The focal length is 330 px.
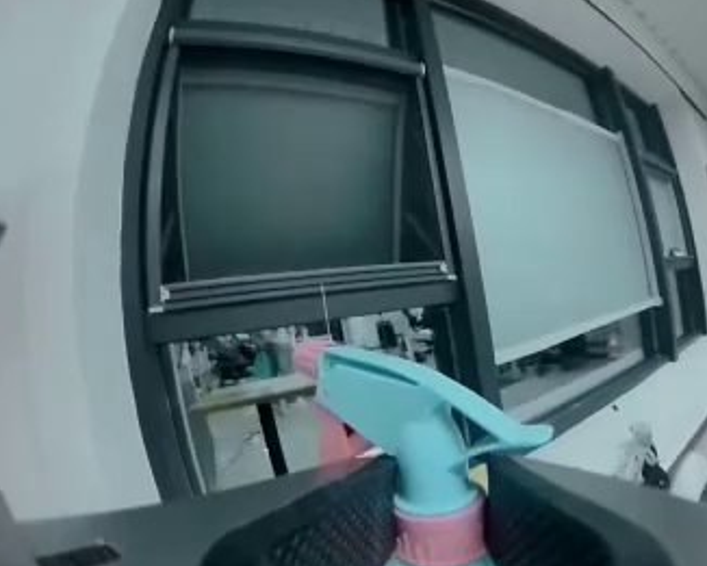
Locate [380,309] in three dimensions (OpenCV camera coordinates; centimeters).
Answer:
(7.5, 7.3, 92.4)

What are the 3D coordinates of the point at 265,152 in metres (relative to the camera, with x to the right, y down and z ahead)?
(-0.304, -0.431, 1.090)

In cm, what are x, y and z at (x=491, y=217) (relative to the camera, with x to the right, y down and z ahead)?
(54.6, -27.2, 122.9)

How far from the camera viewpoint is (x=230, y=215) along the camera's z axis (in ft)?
3.520

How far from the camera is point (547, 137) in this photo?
144.2cm

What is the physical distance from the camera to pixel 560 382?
54.89 inches

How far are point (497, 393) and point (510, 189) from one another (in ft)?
2.884

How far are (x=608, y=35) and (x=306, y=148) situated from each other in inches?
87.21

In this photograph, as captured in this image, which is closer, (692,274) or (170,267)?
(170,267)

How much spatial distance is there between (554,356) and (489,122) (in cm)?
123.3

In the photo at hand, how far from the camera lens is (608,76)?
5.651 ft

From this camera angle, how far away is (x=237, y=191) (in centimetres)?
107.4

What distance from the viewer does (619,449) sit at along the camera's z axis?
0.843m

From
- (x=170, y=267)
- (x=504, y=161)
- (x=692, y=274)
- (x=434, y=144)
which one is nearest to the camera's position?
(x=170, y=267)

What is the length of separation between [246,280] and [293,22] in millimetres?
1133

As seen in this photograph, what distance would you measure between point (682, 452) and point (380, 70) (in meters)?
2.186

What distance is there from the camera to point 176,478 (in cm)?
72.7

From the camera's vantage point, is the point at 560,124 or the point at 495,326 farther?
the point at 560,124

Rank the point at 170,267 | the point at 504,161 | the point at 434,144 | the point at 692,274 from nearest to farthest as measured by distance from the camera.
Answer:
the point at 170,267
the point at 434,144
the point at 504,161
the point at 692,274

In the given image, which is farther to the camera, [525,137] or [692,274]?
[692,274]

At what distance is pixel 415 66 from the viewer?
1090 millimetres

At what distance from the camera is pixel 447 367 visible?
3.655 feet

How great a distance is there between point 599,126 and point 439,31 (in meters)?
1.244
